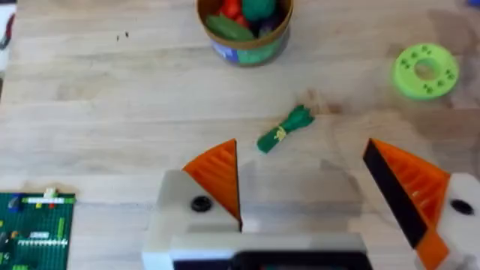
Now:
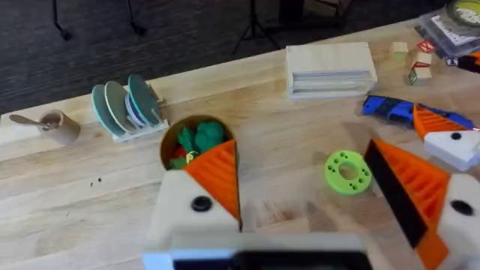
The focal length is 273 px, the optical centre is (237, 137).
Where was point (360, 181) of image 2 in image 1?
[439, 83]
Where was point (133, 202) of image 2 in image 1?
[160, 64]
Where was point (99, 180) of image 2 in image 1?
[126, 35]
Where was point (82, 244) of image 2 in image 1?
[104, 99]
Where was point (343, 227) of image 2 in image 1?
[399, 133]
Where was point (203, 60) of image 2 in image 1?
out of view
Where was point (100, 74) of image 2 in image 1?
out of view
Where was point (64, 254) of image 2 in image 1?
[85, 105]
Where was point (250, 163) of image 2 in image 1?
[302, 44]
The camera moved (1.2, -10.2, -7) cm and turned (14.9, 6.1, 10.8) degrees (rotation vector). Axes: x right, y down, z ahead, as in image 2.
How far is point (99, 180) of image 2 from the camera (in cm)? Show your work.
In image 1: (126, 35)
Lens distortion: small
With the camera's turn undone = (126, 35) rotated by (-14.9, -6.1, -10.8) degrees = (86, 132)
Parallax in y = 132 - 180 = -48 px
Pixels from centre = 132 - 137 = -5 px
Depth = (focal length * move down - pixels from centre * move ahead) / parallax = (273 * (-10.2) - (-5) * (-7)) / (-48) = (-2784.6 - 35) / (-48) = -2819.6 / (-48) = 58.7 cm
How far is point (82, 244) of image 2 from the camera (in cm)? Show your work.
In image 1: (104, 99)
Lens distortion: small
With the camera's turn undone = (104, 99) rotated by (-14.9, -6.1, -10.8) degrees = (66, 200)
Parallax in y = 200 - 244 = -44 px
Pixels from centre = 200 - 137 = 63 px
Depth = (focal length * move down - pixels from centre * move ahead) / parallax = (273 * (-10.2) - 63 * (-7)) / (-44) = (-2784.6 - (-441)) / (-44) = -2343.6 / (-44) = 53.3 cm
